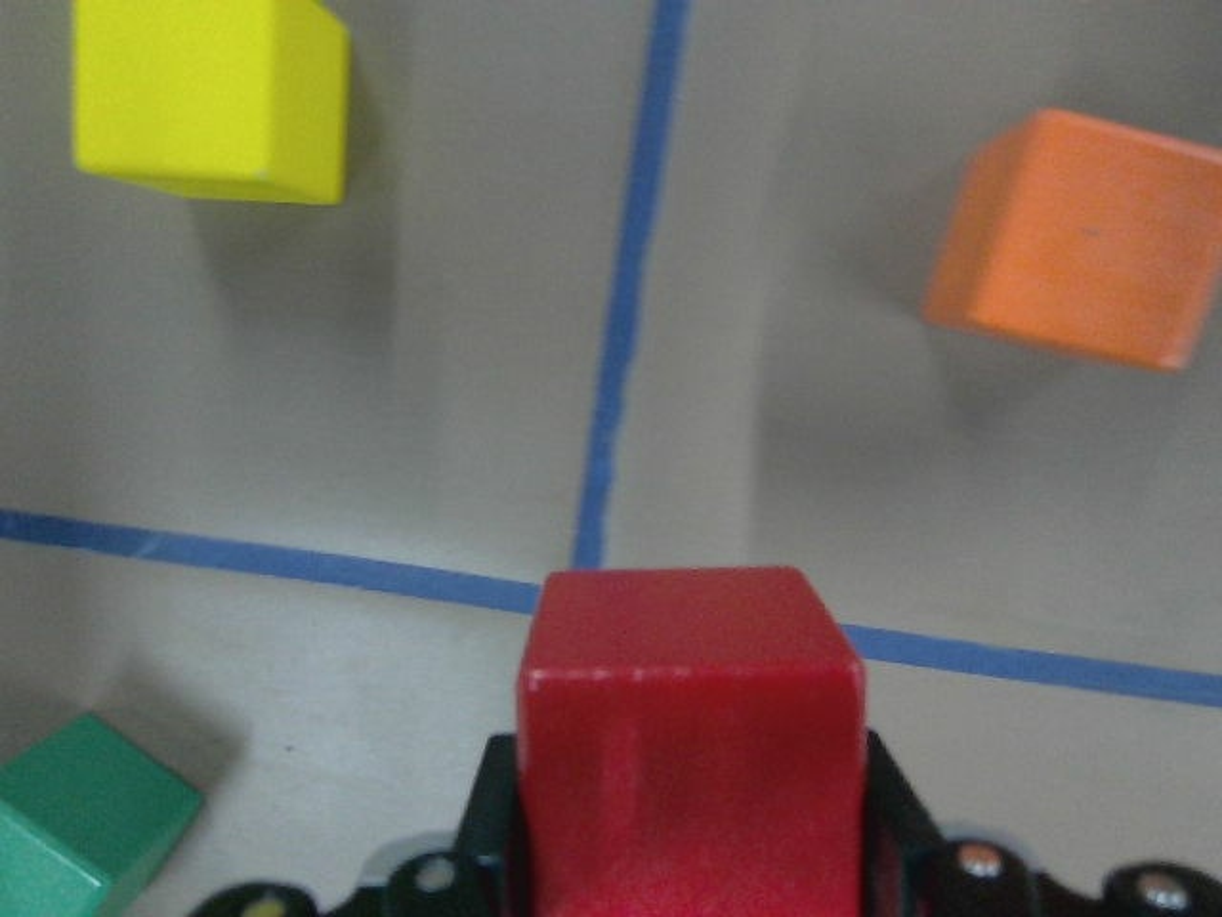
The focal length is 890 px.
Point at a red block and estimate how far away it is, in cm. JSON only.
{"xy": [694, 698], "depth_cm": 12.9}
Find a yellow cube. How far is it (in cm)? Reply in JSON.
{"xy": [205, 96], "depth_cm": 20.1}
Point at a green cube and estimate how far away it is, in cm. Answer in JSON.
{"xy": [96, 812], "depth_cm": 25.8}
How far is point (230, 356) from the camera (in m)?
0.261
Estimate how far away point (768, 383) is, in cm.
25.0
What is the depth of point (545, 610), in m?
0.152
